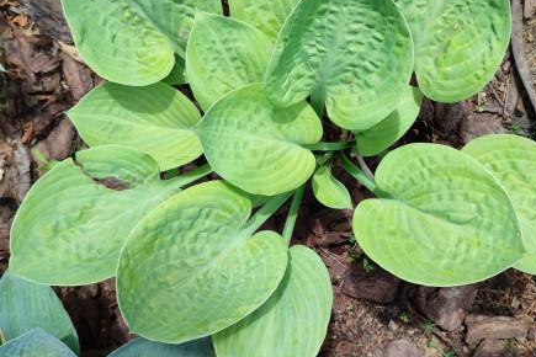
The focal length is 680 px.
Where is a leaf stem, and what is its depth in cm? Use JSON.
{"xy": [292, 214], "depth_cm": 72.4}
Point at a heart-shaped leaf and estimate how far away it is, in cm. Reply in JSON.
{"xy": [438, 218], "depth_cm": 61.6}
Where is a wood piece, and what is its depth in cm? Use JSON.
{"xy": [493, 328], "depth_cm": 75.6}
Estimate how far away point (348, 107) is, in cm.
64.6
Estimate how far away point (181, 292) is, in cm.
62.9
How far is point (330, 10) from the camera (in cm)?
58.8
